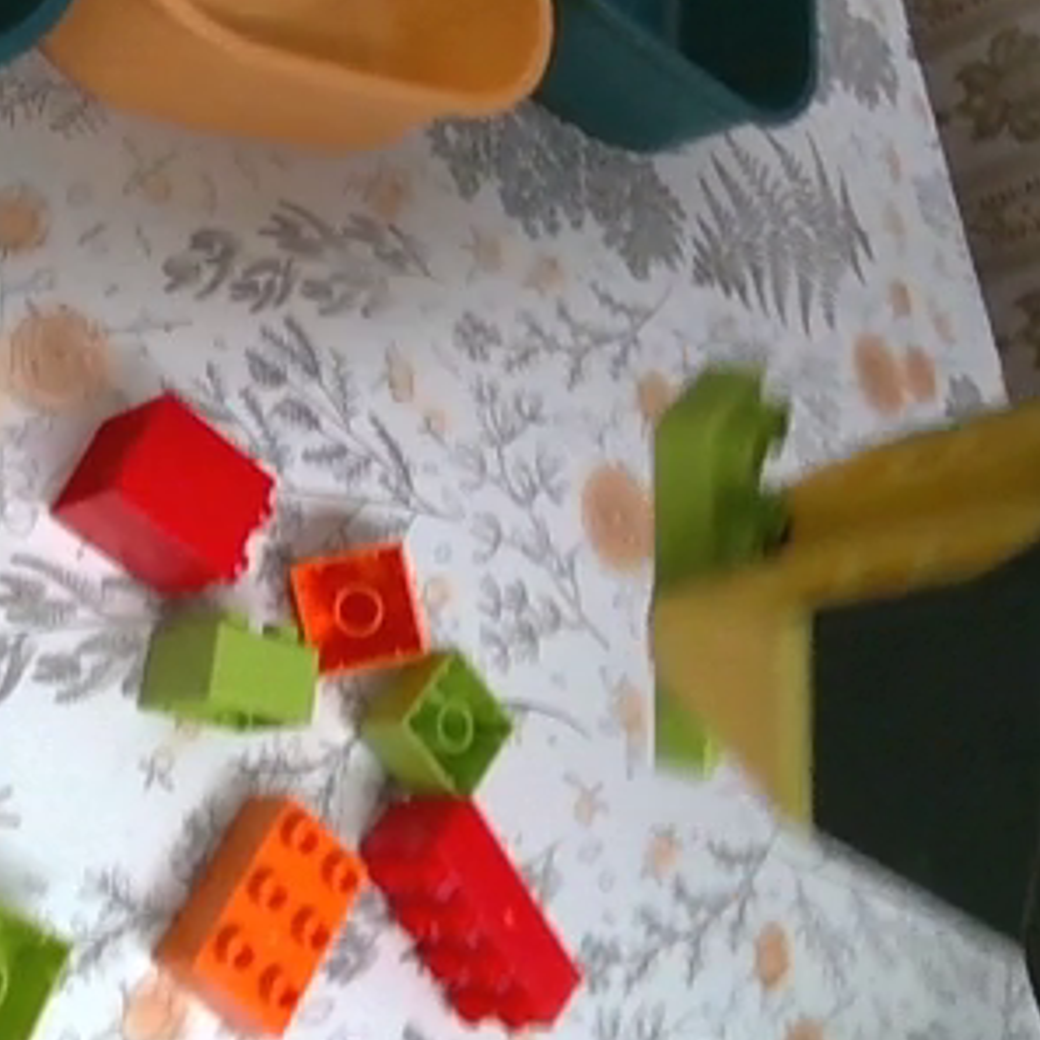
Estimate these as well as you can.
Can the hand, opened 2 inches, get around the orange lego at [250, 936]?
(A) Yes
(B) No
Answer: A
